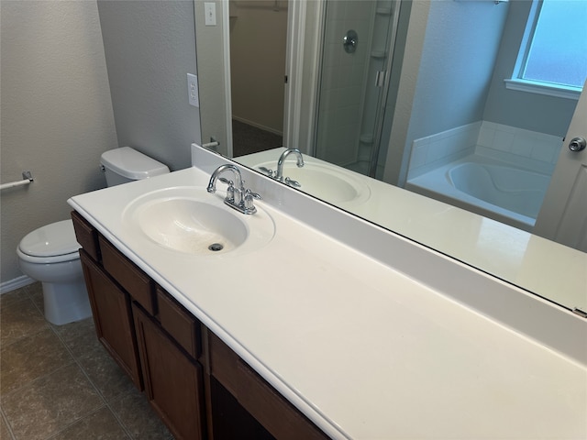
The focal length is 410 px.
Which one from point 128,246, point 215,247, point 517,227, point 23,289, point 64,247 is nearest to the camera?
point 517,227

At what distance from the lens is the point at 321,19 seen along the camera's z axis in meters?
1.40

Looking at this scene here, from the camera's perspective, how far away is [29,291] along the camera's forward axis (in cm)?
233

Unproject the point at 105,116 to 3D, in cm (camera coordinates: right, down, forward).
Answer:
(-108, -59, 237)

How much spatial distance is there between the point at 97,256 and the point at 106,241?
14cm

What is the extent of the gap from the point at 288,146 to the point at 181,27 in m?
0.70

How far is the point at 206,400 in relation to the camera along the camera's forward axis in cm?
114

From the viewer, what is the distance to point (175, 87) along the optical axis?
73.4 inches

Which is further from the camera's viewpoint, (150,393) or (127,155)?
(127,155)

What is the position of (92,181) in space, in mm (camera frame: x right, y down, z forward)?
(-1203, -233, 2463)

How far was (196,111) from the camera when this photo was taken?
1.79 meters

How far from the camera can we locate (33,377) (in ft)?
5.91

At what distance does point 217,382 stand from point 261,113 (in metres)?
1.00

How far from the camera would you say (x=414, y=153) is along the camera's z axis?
1.17 meters

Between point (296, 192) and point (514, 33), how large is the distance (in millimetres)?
753

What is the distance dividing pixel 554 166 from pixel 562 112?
0.38ft

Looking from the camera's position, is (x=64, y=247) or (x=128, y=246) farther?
(x=64, y=247)

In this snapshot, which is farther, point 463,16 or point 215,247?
point 215,247

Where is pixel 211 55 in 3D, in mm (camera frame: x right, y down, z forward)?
(-334, -669, 1676)

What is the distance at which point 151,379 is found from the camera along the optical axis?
4.62 ft

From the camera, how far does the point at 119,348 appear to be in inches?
62.2

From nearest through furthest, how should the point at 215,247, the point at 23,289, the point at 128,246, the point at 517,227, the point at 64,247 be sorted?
the point at 517,227 < the point at 128,246 < the point at 215,247 < the point at 64,247 < the point at 23,289

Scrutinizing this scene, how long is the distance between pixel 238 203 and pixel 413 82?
27.8 inches
